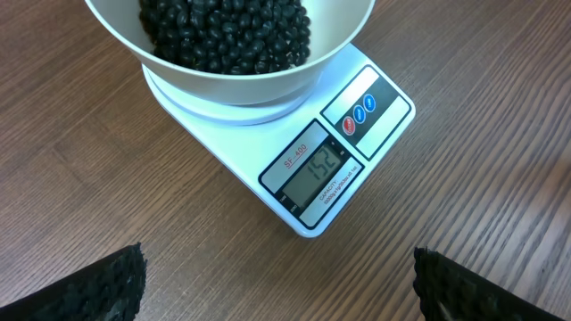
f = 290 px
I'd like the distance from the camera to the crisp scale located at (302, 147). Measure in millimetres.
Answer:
222 mm
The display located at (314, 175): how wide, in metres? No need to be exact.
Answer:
0.02 m
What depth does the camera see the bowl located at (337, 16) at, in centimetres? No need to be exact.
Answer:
21 cm
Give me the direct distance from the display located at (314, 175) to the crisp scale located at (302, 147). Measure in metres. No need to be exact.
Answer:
0.02 m
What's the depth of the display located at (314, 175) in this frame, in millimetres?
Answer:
220 mm
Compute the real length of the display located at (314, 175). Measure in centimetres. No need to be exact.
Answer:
5 cm
